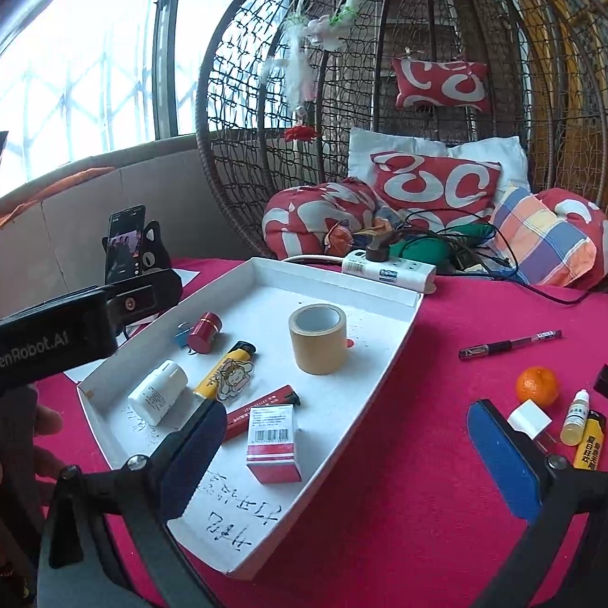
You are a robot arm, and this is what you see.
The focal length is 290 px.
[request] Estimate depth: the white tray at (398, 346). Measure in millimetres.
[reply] 234 millimetres, roughly.
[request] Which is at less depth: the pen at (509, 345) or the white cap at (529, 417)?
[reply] It's the white cap.
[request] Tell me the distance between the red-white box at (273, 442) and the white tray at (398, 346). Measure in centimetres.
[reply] Close to 12.4 centimetres.
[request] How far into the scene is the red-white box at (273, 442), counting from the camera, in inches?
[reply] Maybe 6.7 inches.
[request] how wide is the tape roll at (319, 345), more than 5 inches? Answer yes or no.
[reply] No.
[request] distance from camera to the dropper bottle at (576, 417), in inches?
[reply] Maybe 6.7 inches.
